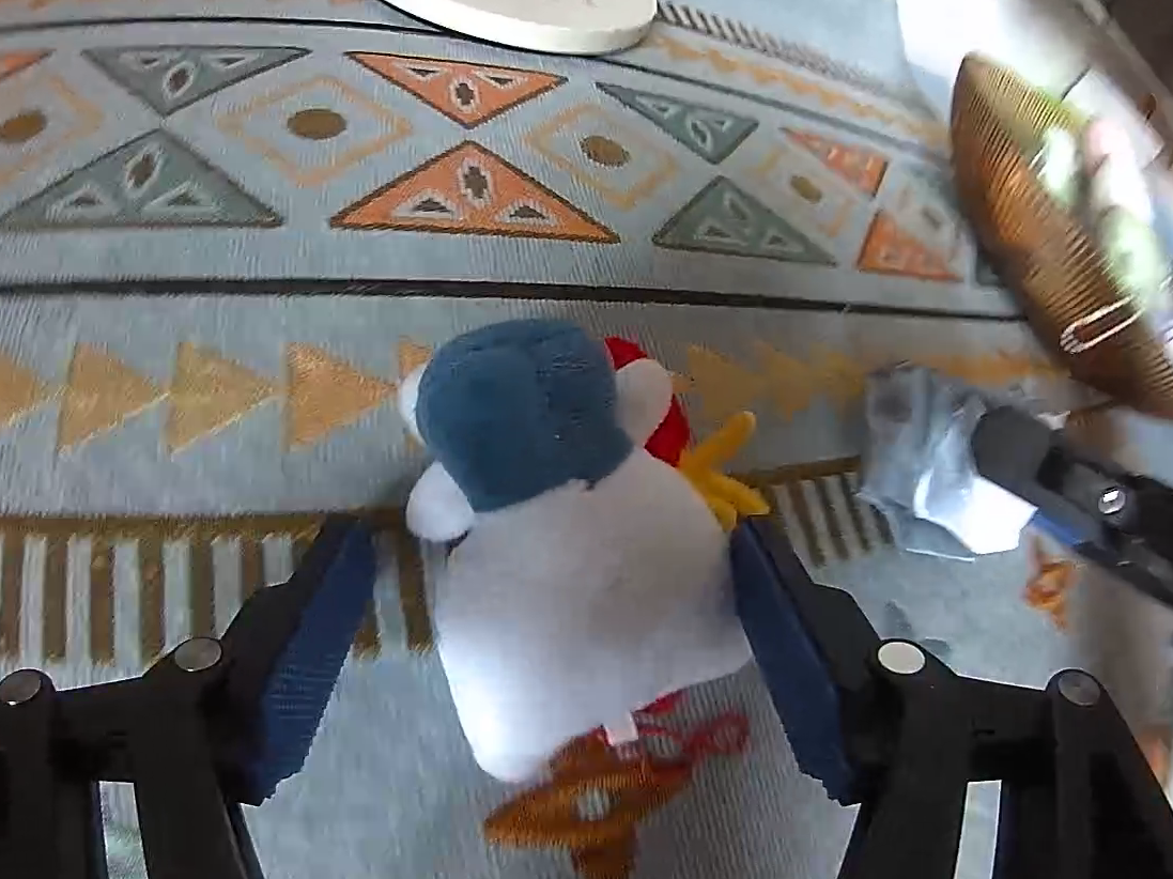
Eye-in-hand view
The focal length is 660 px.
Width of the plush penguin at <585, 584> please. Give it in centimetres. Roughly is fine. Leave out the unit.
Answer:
5
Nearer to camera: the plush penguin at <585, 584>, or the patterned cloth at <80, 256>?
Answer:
plush penguin
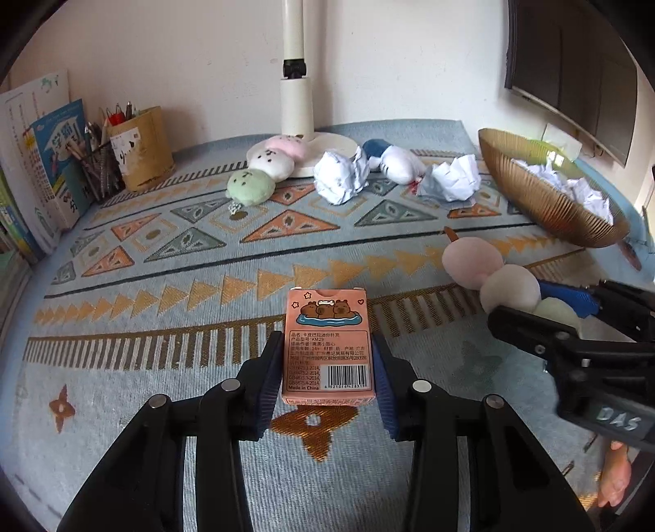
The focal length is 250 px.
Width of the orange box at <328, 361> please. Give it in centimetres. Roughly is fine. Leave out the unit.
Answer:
4
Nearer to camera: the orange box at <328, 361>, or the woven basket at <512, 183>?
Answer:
orange box
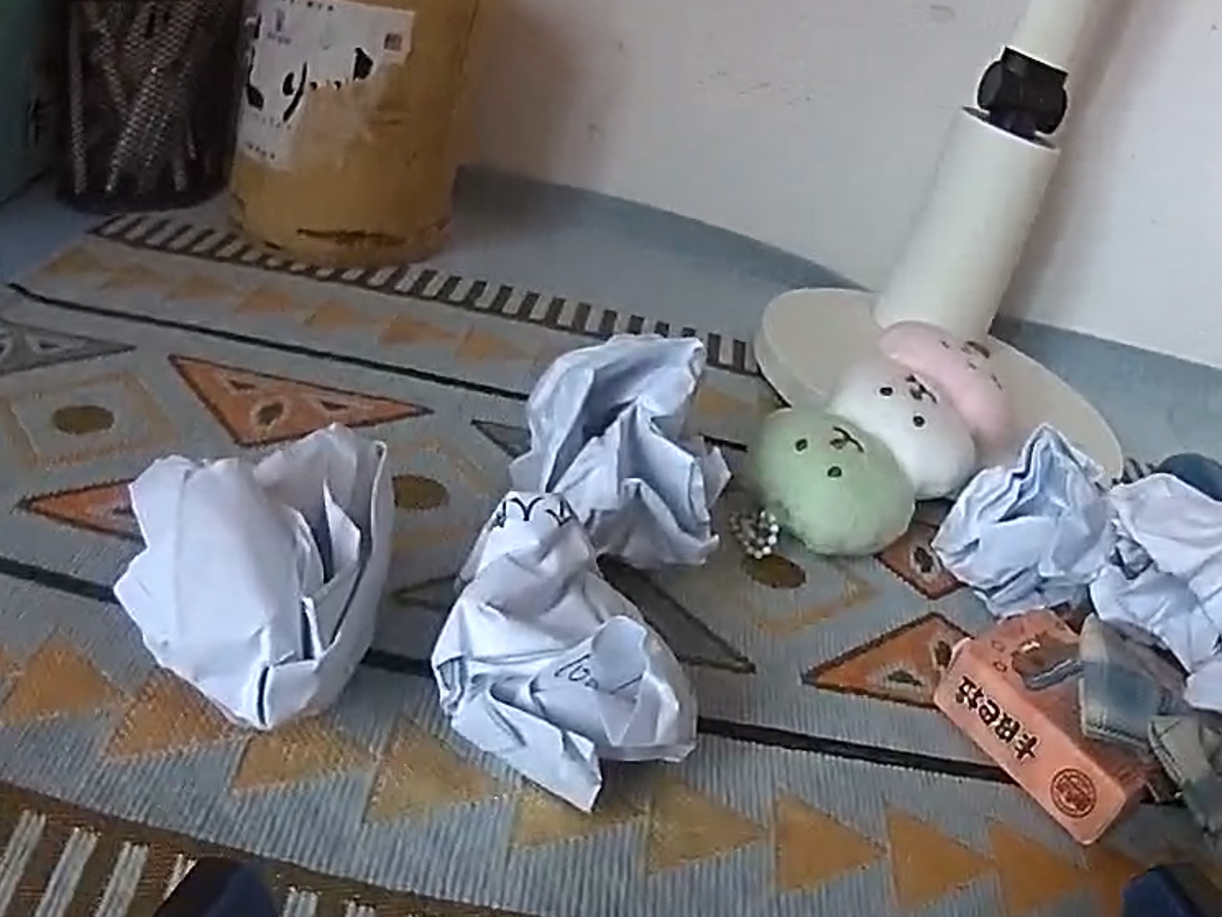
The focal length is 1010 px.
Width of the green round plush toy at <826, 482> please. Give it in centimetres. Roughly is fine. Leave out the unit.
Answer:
4
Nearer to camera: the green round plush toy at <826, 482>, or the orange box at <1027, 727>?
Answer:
orange box
